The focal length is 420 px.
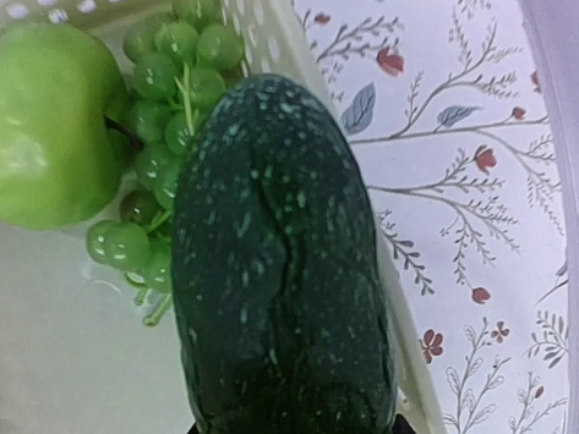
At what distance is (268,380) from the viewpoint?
2.41 inches

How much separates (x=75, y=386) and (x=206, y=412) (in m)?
0.139

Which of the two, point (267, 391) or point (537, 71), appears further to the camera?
point (537, 71)

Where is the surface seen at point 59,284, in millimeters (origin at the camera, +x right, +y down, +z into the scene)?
(-105, 30, 170)

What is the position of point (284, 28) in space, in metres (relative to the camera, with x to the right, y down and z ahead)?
(-0.002, -0.054, 0.112)

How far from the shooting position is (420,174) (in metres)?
0.204

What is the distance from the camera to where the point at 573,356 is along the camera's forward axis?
0.214 meters

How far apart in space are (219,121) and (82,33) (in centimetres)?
9.6

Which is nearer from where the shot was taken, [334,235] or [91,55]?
[334,235]

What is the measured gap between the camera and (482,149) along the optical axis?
0.695 feet

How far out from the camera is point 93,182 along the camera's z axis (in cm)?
13.0

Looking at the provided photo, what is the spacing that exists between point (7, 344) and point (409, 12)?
0.900 feet

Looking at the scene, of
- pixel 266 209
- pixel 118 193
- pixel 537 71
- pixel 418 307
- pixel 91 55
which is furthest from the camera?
pixel 537 71

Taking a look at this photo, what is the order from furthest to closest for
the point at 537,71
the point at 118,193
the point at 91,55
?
the point at 537,71
the point at 118,193
the point at 91,55

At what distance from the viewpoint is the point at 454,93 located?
0.212 meters

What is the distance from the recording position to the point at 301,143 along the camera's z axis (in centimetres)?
6.4

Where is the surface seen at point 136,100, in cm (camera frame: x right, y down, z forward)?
(-6.0, -4.6, 15.2)

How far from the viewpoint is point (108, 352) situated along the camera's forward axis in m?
0.171

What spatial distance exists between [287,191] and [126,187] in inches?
4.62

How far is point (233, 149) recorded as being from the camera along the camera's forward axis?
0.206ft

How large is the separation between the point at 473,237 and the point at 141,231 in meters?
0.163

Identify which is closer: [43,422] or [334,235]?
[334,235]

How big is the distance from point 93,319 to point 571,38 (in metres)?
0.365
